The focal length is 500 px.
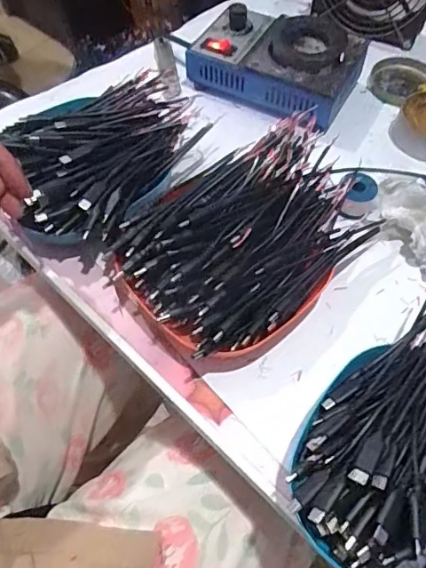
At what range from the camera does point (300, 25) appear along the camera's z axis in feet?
1.533

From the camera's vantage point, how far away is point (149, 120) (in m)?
0.411

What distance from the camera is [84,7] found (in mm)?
1435

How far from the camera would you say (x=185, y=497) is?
0.367 meters

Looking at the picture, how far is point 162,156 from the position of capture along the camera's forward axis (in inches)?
15.68

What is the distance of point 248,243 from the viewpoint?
33.5cm

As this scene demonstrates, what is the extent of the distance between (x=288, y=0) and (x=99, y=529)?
58.7 cm

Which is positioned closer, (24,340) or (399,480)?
(399,480)

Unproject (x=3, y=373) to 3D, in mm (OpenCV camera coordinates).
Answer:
(-171, 73, 414)

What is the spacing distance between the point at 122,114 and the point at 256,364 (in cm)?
22.9

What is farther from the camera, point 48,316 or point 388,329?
point 48,316

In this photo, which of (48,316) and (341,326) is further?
(48,316)

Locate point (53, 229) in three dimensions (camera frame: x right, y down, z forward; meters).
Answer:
(-0.114, -0.039, 0.360)

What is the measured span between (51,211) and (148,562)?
9.85 inches

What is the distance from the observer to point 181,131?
1.327 ft

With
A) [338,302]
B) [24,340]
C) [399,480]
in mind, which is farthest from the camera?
[24,340]

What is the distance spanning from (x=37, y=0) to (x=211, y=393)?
1.457 meters

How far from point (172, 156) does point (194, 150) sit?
1.97 inches

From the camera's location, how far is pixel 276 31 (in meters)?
0.474

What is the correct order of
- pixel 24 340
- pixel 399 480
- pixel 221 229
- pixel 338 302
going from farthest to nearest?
1. pixel 24 340
2. pixel 338 302
3. pixel 221 229
4. pixel 399 480

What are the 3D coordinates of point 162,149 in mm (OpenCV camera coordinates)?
(-40, -107, 400)

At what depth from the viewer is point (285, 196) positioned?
356 mm

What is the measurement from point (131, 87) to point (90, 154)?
8.1cm
